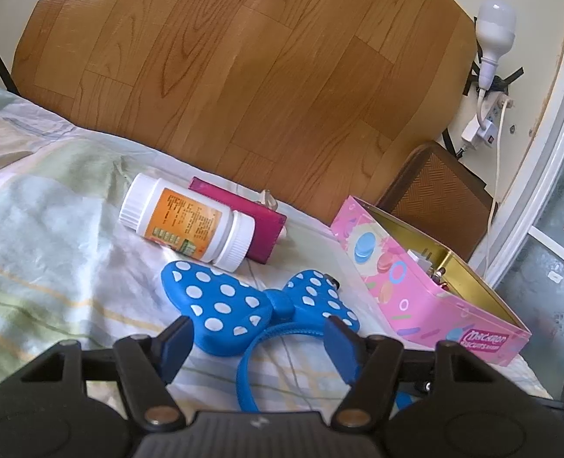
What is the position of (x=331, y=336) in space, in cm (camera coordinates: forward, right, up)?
(12.9, 2.1, -4.4)

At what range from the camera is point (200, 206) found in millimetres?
246

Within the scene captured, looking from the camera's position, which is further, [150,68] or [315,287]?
[150,68]

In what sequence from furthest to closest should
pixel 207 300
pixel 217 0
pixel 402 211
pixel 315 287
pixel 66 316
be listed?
1. pixel 402 211
2. pixel 217 0
3. pixel 315 287
4. pixel 207 300
5. pixel 66 316

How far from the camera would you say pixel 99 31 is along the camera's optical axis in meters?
0.37

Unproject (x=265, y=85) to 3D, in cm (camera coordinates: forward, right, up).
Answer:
(47.2, -2.3, 22.5)

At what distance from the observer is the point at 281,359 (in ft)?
0.66

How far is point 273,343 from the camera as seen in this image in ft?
0.70

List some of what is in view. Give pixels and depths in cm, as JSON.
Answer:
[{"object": "wooden headboard", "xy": [248, 76], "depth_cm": 45.8}, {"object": "white-dotted bow", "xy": [248, 302], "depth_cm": 21.0}, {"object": "magenta wallet", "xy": [269, 230], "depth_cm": 31.6}, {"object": "striped sheet", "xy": [5, 245], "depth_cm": 14.3}, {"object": "orange label", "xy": [187, 224], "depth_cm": 23.8}, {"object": "open pink biscuit tin", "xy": [426, 289], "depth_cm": 32.2}]

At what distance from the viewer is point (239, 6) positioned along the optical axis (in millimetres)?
403

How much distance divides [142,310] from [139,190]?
0.10 metres

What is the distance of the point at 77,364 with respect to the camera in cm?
6.9

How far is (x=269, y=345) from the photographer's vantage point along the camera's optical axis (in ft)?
0.68

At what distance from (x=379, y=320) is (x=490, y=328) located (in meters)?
0.18

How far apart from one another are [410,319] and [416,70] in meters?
0.44

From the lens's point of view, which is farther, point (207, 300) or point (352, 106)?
point (352, 106)

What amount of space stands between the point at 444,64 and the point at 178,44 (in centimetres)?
48.7

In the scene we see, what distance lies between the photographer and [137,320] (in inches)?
6.51
